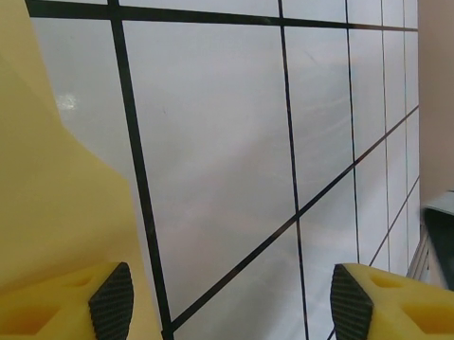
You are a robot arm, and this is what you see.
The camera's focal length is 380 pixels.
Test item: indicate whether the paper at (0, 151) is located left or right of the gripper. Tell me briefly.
Hmm, left.
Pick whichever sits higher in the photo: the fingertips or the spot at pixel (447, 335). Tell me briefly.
The fingertips are higher in the photo.
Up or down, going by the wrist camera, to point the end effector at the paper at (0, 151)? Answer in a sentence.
That's a move up.
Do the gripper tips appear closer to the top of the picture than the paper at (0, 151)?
No.
